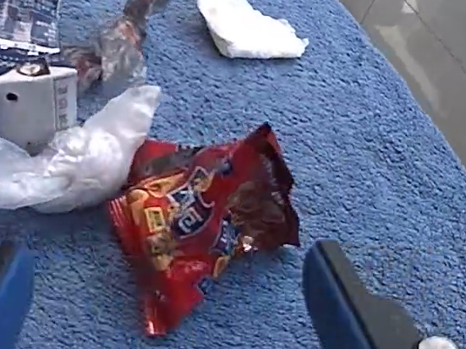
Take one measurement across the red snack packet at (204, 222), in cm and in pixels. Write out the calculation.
Actual span ≈ 7.3 cm
Edge pixels: (122, 247), (289, 197)
Span in pixels = sqrt((289 - 122)^2 + (247 - 197)^2) = 174 px
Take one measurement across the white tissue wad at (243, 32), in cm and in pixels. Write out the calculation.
Actual span ≈ 7.4 cm
Edge pixels: (198, 8), (293, 58)
Span in pixels = sqrt((293 - 198)^2 + (58 - 8)^2) = 107 px
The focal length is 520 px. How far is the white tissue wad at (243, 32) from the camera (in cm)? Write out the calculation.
Distance from the camera = focal length * actual span / span in pixels = 520 * 7.4 / 107 = 36.0 cm
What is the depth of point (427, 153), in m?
0.325
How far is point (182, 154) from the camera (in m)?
0.230
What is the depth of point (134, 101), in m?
0.232
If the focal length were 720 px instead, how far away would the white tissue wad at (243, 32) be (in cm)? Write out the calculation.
Distance from the camera = focal length * actual span / span in pixels = 720 * 7.4 / 107 = 49.8 cm
